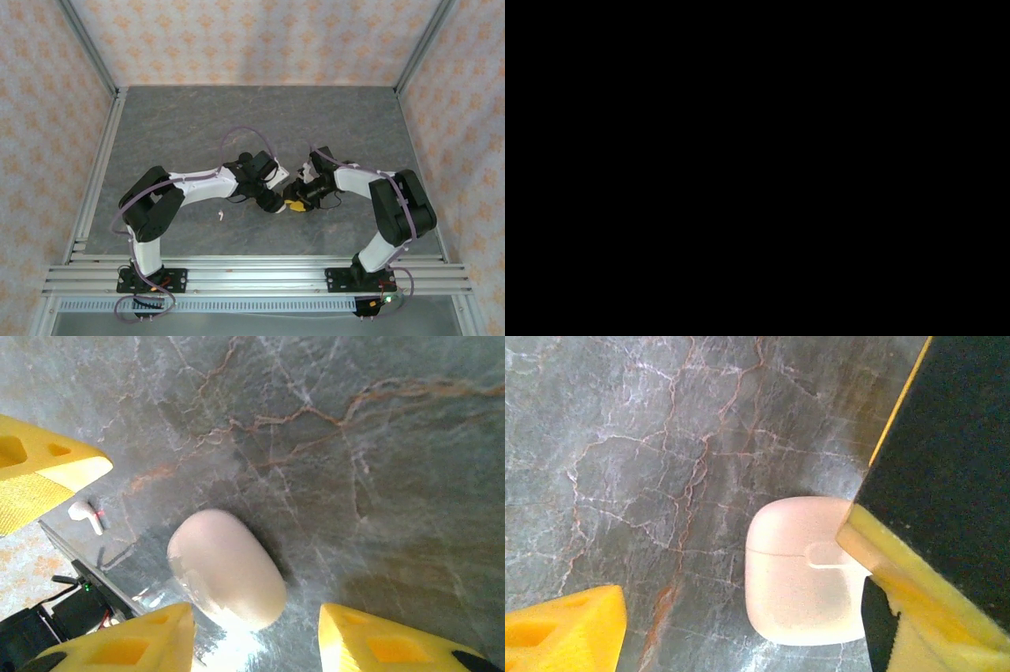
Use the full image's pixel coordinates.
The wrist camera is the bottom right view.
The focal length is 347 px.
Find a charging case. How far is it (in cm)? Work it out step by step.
Location: (799, 584)
Opposite edges: (806, 497), (806, 645)
Apparent size = 645 − 497 = 148 px
Physical size ≈ 4.5 cm
Depth = focal length × physical size / apparent size = 347 × 4.5 / 148 = 10.6 cm
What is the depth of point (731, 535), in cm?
11.8
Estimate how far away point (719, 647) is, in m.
0.116
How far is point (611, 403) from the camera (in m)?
0.112
